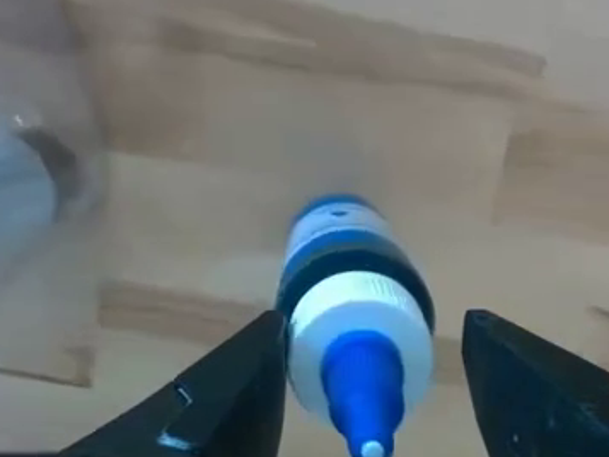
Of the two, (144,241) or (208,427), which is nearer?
(208,427)

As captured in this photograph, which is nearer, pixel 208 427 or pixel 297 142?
pixel 208 427

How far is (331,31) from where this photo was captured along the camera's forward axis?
0.178 m

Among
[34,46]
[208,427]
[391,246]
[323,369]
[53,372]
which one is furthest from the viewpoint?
[53,372]

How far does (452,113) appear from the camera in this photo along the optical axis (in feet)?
0.599

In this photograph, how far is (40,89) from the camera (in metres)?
0.184

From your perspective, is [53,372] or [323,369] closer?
[323,369]

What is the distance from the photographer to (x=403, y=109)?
18.3cm

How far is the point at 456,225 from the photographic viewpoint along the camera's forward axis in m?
0.190

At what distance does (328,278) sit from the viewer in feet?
0.348

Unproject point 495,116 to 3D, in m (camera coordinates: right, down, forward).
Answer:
(0.064, -0.037, 0.182)

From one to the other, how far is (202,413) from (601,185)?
0.171m

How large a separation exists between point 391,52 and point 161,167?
0.277ft

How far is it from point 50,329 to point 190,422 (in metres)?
0.158

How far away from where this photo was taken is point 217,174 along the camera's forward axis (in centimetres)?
18.8

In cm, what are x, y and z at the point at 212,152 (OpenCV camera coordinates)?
(-3.0, -2.5, 18.7)

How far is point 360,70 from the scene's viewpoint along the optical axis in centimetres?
18.0

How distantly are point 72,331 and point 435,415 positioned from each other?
0.450ft

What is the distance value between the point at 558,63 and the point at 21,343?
20.9cm

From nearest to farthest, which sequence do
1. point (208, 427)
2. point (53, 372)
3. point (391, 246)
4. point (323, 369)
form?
point (208, 427) → point (323, 369) → point (391, 246) → point (53, 372)

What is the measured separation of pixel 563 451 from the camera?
67 mm

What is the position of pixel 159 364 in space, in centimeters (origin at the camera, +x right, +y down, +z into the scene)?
(-5.3, 4.9, 20.3)

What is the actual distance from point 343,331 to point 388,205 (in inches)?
3.93
